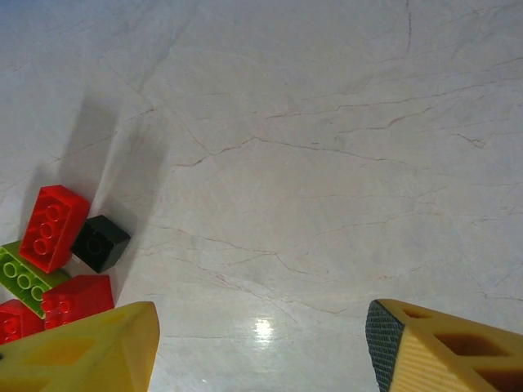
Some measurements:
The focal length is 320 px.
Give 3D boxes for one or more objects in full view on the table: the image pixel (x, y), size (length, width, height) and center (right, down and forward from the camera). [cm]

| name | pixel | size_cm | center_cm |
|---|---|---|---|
| black toy brick | [100, 243] | [3.5, 3.5, 2.4] | [-12.4, 3.7, 25.4] |
| red toy brick | [59, 214] | [6.9, 3.7, 2.4] | [-16.7, 2.6, 26.1] |

